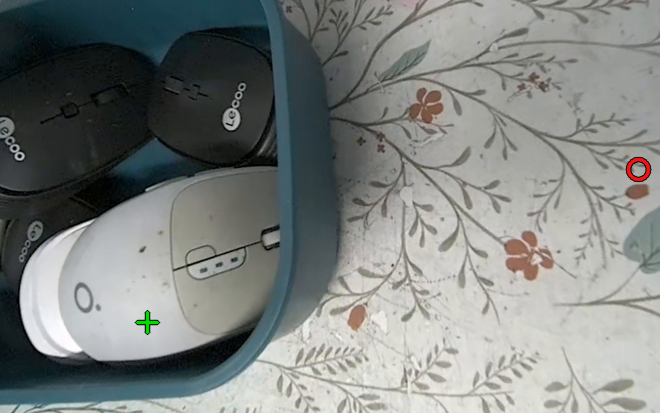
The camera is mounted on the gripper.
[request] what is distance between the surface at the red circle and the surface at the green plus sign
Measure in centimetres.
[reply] Roughly 19.7 cm.
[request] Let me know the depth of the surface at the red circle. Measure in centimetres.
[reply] Close to 20.6 cm.
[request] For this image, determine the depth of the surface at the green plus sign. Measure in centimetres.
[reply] Roughly 22.5 cm.
